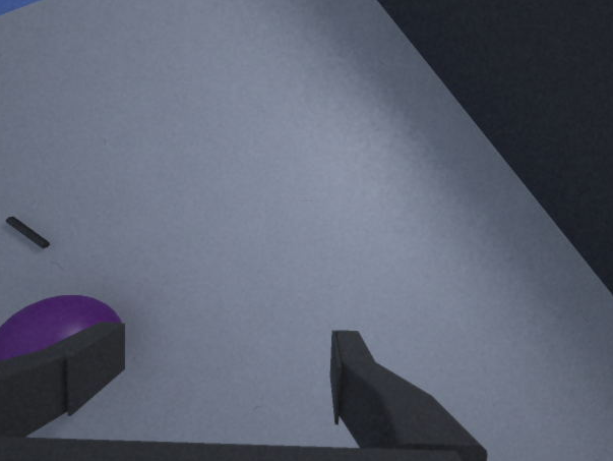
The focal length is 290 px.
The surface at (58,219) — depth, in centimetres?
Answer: Roughly 23.8 cm
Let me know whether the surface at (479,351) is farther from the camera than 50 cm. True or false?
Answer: False
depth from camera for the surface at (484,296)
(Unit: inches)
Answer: Roughly 11.6 in
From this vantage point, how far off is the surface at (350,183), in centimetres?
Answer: Roughly 28.9 cm
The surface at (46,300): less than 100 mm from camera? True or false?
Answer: False
